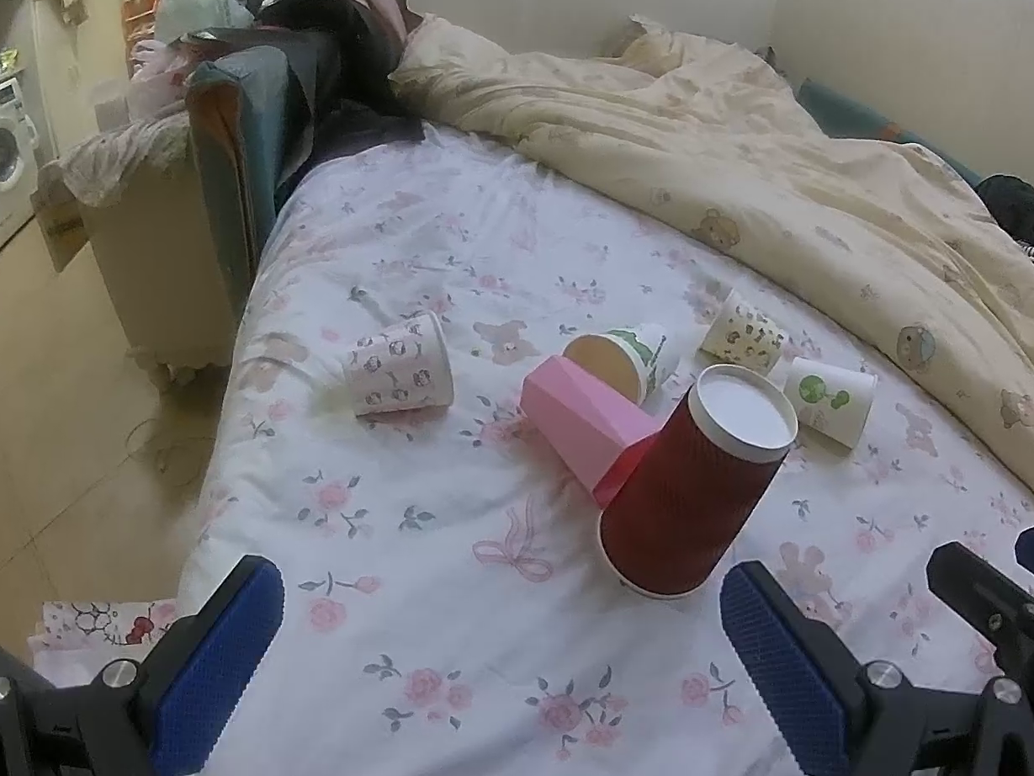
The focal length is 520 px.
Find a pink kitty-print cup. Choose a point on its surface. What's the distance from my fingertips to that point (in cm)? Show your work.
Where the fingertips would meet: pixel (499, 550), depth ≈ 13.1 cm
Pink kitty-print cup: pixel (396, 366), depth ≈ 34.2 cm
Forward = object depth − fingertip depth = 34.2 − 13.1 = 21.1 cm
Right of the fingertips ≈ -6.9 cm
Down from the fingertips ≈ -6.7 cm
Straight-line distance = √(forward² + right² + down²) = √(21.1² + (-6.9)² + (-6.7)²) = 23.2 cm
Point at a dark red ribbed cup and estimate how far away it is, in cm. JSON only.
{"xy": [696, 487], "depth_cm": 24.5}
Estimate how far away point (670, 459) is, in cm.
25.4
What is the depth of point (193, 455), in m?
0.890
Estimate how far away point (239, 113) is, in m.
0.426
